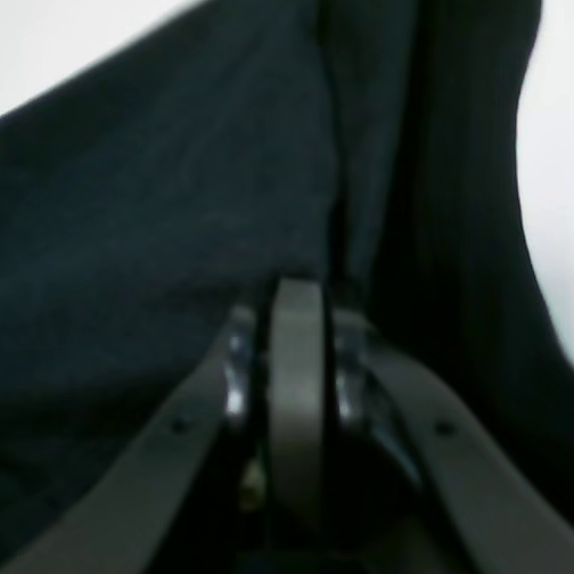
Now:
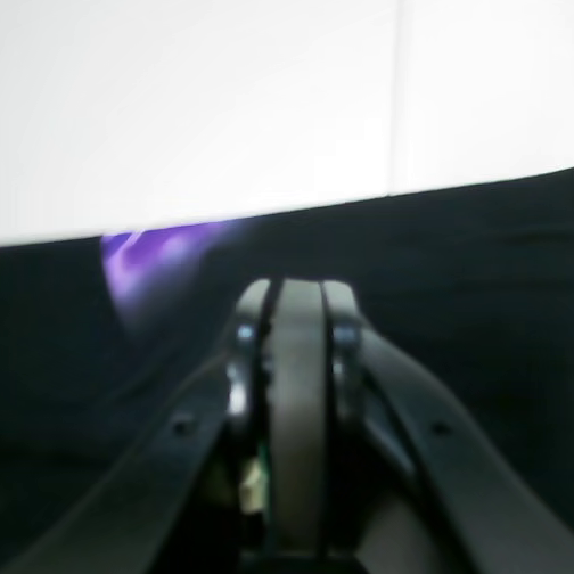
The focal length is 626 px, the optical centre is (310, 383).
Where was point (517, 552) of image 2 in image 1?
on the gripper
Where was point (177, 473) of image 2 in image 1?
on the gripper
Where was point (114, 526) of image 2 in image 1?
on the gripper
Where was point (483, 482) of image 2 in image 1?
on the gripper
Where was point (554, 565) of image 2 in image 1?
on the gripper
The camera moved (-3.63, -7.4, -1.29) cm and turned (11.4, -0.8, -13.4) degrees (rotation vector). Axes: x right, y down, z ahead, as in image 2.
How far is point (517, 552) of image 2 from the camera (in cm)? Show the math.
In image 1: it moves with the camera, so can't triangulate
Estimated depth ≈ 6.5 cm
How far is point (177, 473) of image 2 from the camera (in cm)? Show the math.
In image 1: it moves with the camera, so can't triangulate
Estimated depth ≈ 7.8 cm
